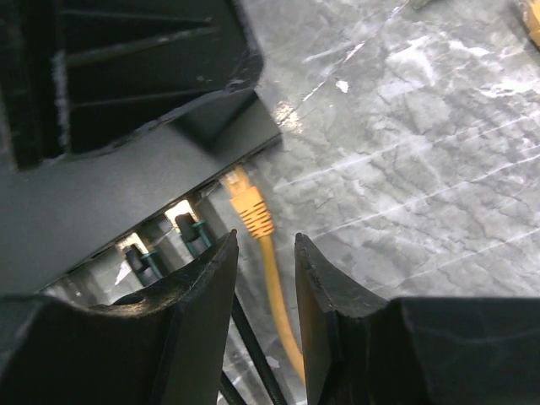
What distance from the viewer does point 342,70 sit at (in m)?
0.16

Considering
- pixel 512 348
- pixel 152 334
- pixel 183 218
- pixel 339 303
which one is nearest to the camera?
pixel 512 348

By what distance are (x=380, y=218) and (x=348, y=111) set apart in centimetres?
5.5

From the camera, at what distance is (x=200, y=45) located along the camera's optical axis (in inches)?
3.57

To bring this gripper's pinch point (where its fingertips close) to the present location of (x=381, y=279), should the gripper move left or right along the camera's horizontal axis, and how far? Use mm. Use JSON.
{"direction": "right", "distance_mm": 58}

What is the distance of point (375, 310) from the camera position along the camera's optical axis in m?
0.07

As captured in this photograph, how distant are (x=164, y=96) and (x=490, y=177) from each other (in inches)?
5.99

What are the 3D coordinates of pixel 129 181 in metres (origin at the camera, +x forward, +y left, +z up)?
(0.141, 0.063, 0.008)

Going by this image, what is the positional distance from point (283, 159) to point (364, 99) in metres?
0.05

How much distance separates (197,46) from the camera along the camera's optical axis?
0.09 meters

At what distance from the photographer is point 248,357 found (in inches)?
6.68

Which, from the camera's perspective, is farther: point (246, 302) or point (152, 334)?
point (246, 302)

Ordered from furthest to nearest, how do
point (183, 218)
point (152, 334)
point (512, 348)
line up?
point (183, 218) → point (152, 334) → point (512, 348)

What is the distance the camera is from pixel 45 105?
62 millimetres

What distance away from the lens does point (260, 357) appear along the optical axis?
16.0 cm

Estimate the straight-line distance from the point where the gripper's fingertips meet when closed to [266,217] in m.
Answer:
0.01

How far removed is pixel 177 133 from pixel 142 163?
0.065 feet

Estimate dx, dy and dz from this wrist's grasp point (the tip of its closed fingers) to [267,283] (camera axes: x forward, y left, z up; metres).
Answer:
(0.016, -0.001, -0.022)

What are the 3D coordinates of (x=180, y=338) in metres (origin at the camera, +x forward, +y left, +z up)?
(0.066, 0.019, -0.028)

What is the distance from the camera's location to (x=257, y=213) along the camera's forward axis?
15.6 cm

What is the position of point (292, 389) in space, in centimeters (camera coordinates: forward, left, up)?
(17.0, -0.8, -9.7)

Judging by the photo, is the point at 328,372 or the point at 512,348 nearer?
the point at 512,348

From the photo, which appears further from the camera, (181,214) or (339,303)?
(181,214)

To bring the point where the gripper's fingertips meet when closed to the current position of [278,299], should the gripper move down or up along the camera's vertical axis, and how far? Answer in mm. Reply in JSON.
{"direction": "down", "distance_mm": 30}

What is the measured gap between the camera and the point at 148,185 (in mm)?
141

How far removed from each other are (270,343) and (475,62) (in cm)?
17.1
